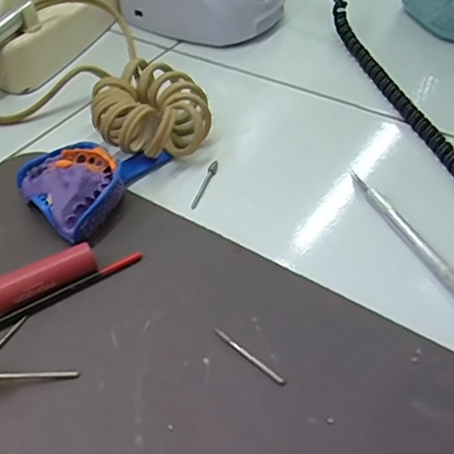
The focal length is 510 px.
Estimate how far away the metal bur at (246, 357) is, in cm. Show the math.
Endpoints: (214, 330), (284, 384)
Physical span ≈ 4.2 cm
Apparent span = sqrt((284 - 214)^2 + (384 - 330)^2) = 88 px
Distance from the camera = focal length * physical span / apparent span = 510 * 4.2 / 88 = 24.3 cm
